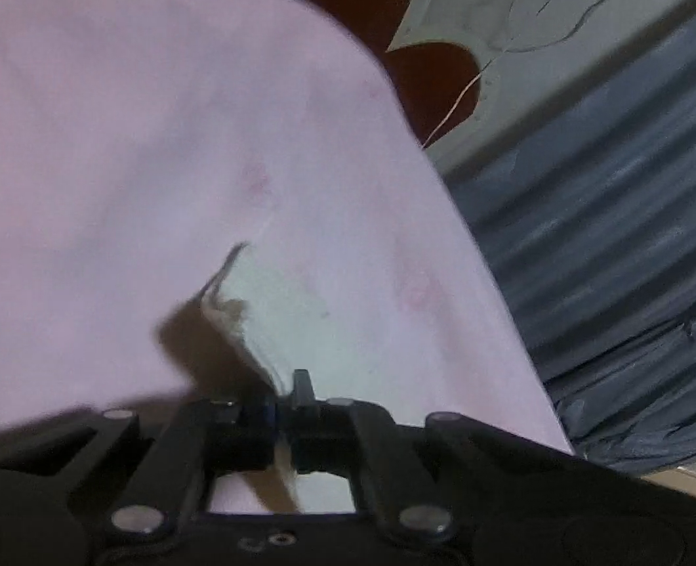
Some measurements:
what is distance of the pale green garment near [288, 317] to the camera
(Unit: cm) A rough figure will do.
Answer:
16 cm
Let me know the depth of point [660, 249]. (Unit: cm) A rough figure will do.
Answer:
130 cm
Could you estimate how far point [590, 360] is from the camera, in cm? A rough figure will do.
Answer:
145 cm
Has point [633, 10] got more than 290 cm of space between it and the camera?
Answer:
no
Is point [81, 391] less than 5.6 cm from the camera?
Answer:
no
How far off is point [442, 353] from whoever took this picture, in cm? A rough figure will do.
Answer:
26 cm
